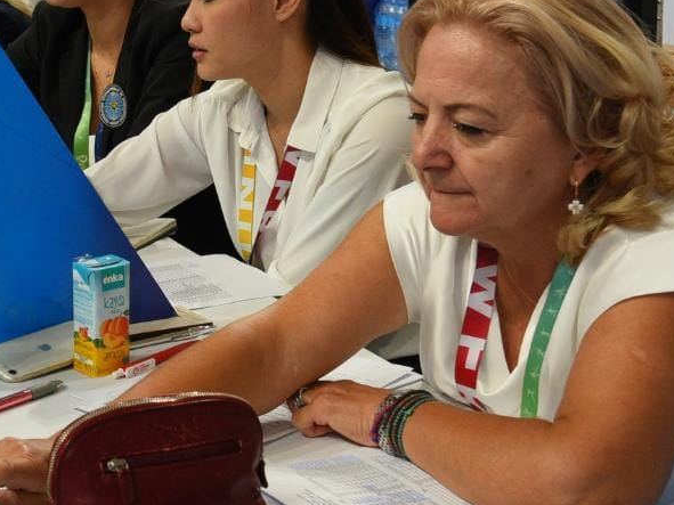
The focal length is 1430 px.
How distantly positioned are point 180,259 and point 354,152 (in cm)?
32

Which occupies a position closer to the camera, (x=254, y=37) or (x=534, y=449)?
(x=534, y=449)

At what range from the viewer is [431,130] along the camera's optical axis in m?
1.48

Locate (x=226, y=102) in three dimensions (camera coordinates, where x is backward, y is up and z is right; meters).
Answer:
(-2.34, 0.25, -0.18)

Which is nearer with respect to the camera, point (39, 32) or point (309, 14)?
point (309, 14)

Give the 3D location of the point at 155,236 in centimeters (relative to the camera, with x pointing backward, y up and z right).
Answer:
(-235, 3, -30)

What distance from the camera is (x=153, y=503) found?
1.19m

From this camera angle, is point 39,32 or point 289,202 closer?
point 289,202

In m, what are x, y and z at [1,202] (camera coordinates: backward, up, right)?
(-1.67, 0.06, -0.40)

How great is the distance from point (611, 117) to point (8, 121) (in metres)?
0.69

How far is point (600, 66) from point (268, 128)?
0.95 metres

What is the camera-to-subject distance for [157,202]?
2445mm

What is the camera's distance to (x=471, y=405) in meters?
1.55

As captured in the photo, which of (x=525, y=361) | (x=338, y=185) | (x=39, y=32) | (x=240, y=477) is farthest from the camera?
(x=39, y=32)

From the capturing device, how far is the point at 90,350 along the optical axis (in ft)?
5.39

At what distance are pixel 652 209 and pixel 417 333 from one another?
0.64 metres

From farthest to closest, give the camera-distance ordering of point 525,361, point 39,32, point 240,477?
point 39,32 > point 525,361 > point 240,477

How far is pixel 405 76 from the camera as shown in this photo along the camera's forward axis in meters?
1.62

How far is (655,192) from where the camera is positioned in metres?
1.47

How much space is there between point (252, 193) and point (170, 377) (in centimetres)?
81

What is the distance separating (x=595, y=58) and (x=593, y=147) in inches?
3.6

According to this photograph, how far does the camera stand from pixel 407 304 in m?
1.64

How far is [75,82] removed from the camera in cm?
297
